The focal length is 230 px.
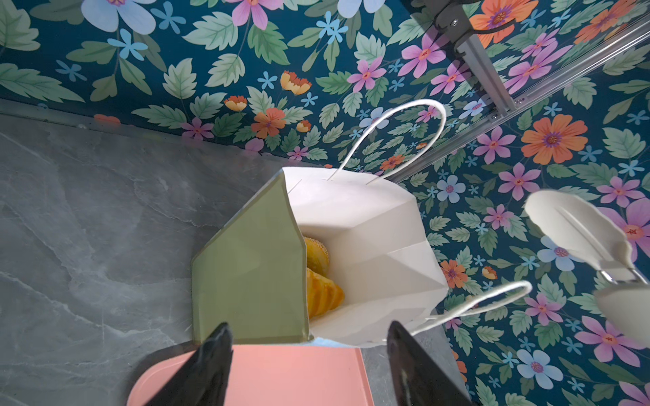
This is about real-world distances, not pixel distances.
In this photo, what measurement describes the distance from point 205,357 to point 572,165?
0.849 meters

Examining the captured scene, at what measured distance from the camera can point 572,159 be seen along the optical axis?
1.838 feet

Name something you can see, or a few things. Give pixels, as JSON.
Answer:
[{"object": "cord handles", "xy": [421, 102]}]

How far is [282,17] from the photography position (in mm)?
310

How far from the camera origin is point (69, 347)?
0.245m

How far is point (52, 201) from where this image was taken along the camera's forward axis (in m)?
0.280

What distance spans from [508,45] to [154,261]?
0.729 metres

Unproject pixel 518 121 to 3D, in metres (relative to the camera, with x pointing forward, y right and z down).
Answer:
(0.640, 0.587, -0.222)

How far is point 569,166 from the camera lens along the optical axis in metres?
0.563

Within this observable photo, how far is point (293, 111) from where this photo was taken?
467mm

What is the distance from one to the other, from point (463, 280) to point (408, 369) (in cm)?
82.7

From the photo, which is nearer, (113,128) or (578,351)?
(113,128)

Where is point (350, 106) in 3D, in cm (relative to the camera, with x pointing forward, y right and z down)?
(50.1, 8.6, -20.6)

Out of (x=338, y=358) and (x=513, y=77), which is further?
(x=513, y=77)

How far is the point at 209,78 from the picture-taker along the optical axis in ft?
1.176

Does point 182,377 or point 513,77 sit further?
point 513,77

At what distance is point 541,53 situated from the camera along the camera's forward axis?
48.9 centimetres

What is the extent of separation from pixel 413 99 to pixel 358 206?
1.235 ft
